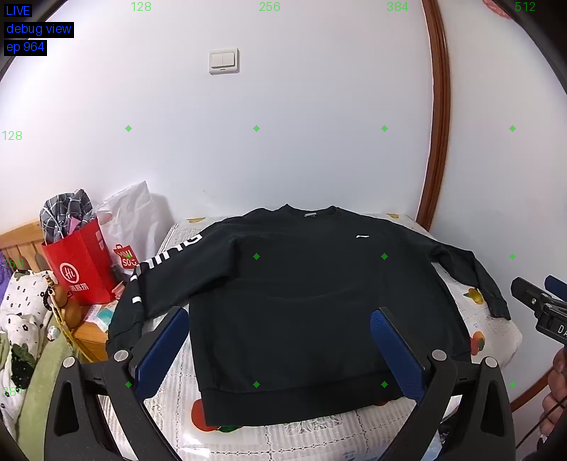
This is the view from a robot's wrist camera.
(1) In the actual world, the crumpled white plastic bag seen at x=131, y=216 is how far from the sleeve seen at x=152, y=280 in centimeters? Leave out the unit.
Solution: 26.6
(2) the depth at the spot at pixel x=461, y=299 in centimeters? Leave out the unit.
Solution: 35.8
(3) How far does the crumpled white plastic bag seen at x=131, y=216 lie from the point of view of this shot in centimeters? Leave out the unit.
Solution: 55.3
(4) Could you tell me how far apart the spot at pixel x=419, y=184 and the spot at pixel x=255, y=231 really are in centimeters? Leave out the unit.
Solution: 71.6
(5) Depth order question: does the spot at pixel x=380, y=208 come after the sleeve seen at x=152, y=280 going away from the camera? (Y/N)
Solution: Y
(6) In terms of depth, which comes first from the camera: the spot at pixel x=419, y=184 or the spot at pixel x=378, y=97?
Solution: spot at pixel x=378, y=97
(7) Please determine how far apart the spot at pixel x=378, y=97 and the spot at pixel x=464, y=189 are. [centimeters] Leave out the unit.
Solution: 46.4
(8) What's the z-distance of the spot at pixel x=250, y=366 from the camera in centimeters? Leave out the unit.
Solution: 27.5
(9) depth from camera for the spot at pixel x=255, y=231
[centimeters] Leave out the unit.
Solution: 59.5
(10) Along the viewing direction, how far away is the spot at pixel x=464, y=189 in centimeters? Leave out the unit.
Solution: 58.4
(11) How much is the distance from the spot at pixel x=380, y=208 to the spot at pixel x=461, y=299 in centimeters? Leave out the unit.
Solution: 51.9
